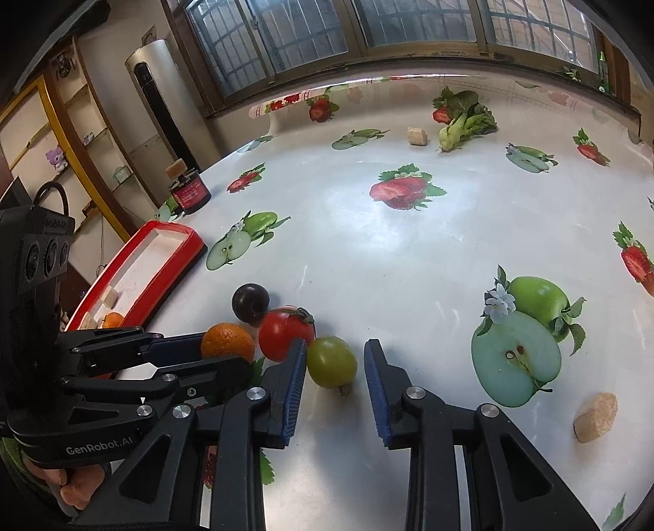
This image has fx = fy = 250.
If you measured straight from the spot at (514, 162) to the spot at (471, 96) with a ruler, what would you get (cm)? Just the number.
15.9
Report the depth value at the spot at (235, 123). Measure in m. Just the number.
1.557
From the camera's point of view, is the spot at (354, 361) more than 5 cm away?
yes
